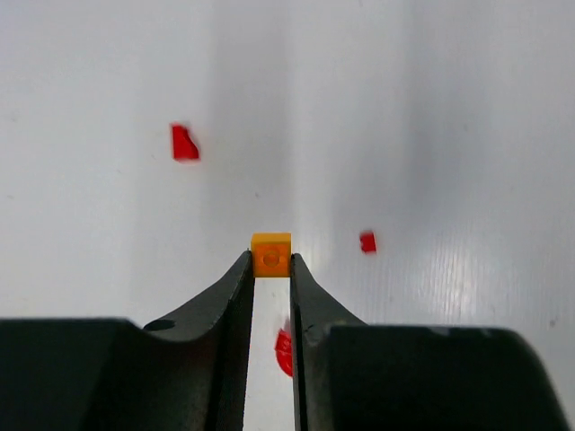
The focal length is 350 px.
Estimate the true distance between the tiny orange lego seen at (271,254) and the tiny red lego seen at (367,241).
Answer: 6.5 inches
Which sits closer to the camera, the tiny orange lego seen at (271,254) or the red wedge lego seen at (184,142), in this frame?
Answer: the tiny orange lego
Any idea how wide the red wedge lego seen at (184,142) is?
Answer: 0.8 inches
